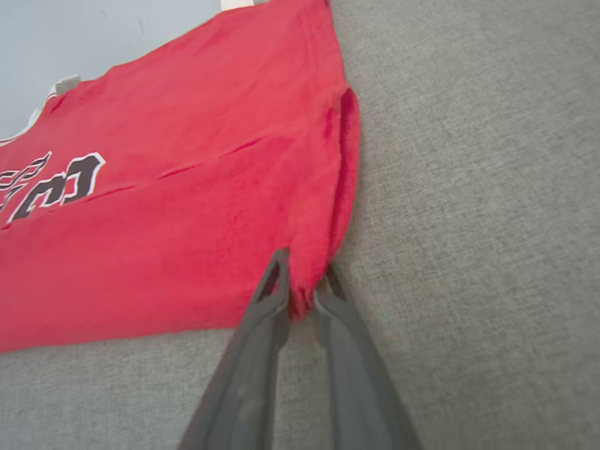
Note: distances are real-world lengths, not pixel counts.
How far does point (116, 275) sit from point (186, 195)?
1.8 inches
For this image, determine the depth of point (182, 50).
9.5 inches
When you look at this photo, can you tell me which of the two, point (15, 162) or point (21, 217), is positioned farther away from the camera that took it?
Point (15, 162)
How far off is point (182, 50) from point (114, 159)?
4.4 inches
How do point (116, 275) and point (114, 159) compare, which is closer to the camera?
Point (116, 275)
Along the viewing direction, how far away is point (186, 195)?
5.5 inches
